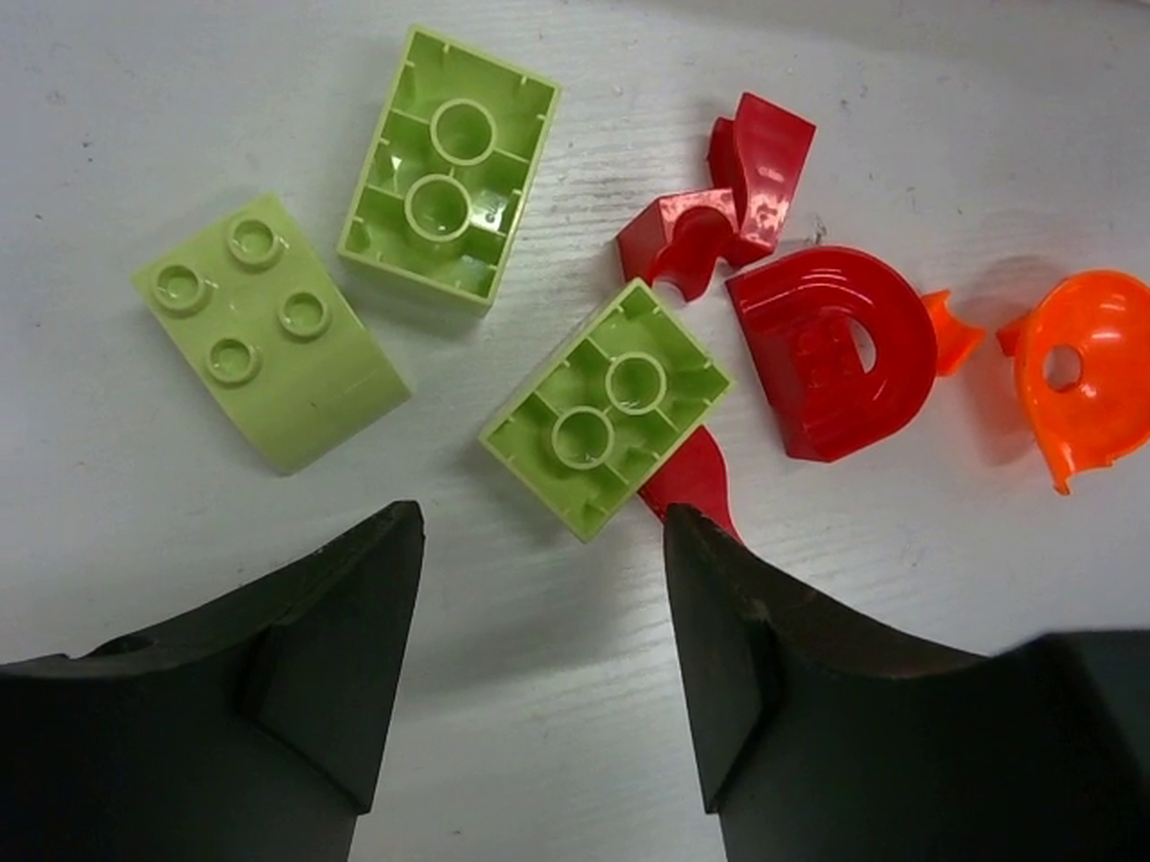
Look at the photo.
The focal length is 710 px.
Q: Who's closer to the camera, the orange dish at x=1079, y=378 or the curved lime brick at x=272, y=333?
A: The curved lime brick.
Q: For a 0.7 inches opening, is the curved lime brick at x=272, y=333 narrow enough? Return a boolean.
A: False
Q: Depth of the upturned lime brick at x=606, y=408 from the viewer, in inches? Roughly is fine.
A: Approximately 6 inches.
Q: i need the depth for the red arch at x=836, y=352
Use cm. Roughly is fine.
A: Approximately 16 centimeters.
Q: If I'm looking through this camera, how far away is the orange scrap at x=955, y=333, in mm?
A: Approximately 181 millimeters.
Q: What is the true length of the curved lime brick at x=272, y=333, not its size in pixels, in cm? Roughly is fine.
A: Approximately 5 centimeters.
